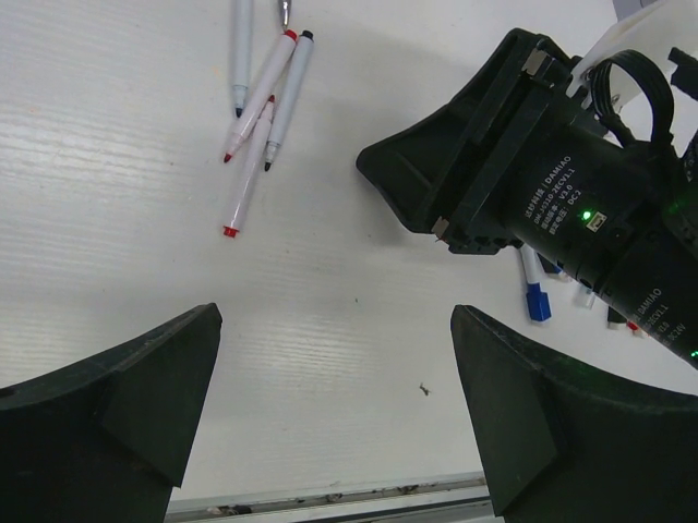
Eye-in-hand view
For alignment with the pen at x=303, y=48, what lateral step should the arm take? Measure in millimeters.
23 left
